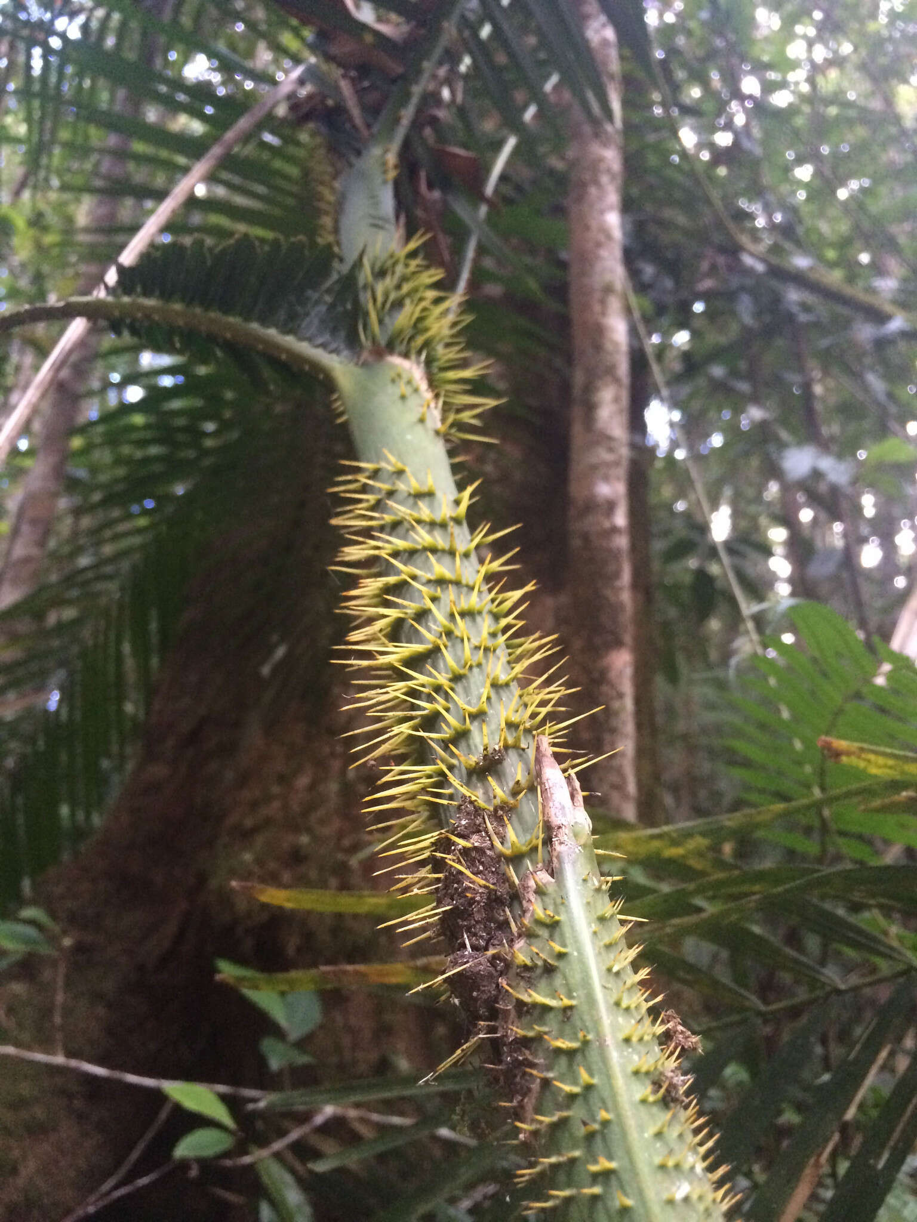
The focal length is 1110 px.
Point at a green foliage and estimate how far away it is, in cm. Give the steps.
Position in the image: (200, 1102)
Endpoints: (163, 1086), (236, 1126)
Apparent size = sqrt((236 - 163)**2 + (1126 - 1086)**2) = 83 px
True size ~ 8.0 cm
Distance = focal length * true size / apparent size = 1110 * 8.0 / 83 = 107.0 cm
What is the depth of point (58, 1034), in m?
1.274
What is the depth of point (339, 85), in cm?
106.0
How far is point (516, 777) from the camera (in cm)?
75.3
